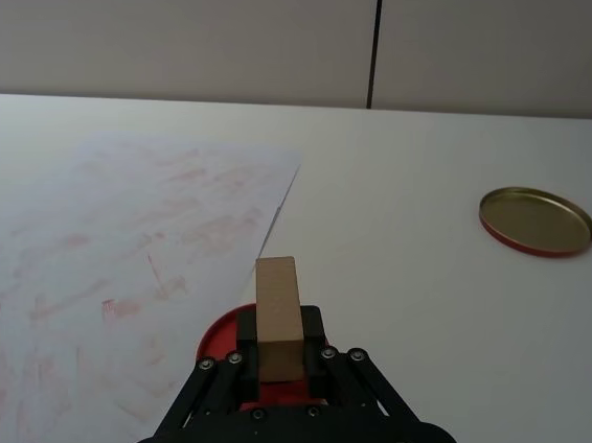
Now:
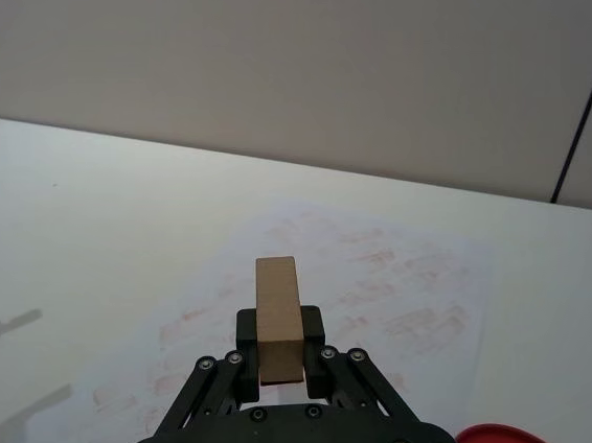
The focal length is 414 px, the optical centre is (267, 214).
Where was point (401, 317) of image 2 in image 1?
[198, 226]
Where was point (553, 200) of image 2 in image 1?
[368, 105]
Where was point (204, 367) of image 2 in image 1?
on the gripper
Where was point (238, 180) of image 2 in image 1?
[62, 120]
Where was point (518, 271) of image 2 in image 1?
[319, 170]
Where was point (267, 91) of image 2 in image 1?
[77, 19]
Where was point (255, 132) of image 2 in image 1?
[78, 67]
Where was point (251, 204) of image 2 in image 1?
[70, 141]
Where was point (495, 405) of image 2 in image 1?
hidden
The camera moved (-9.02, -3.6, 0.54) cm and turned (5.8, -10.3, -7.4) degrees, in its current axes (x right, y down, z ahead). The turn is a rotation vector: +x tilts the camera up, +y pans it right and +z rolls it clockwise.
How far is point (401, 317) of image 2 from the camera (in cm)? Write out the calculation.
Match in image 1: (198, 226)
Lens distortion: small
Without the rotation = (198, 226) rotated by (-5.8, 10.3, 7.4) degrees = (269, 264)
Disparity in x = 269 - 401 = -132 px
Pixels from centre = 269 - 267 = 2 px
Depth = (focal length · move right - pixels from centre · move ahead) / disparity = (414 · (-9.02) - 2 · 0.54) / (-132) = (-3734.28 - 1.08) / (-132) = -3735.36 / (-132) = 28.3 cm
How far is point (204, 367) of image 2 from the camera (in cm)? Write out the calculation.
Match in image 1: it moves with the camera, so can't triangulate
Depth ≈ 14.6 cm
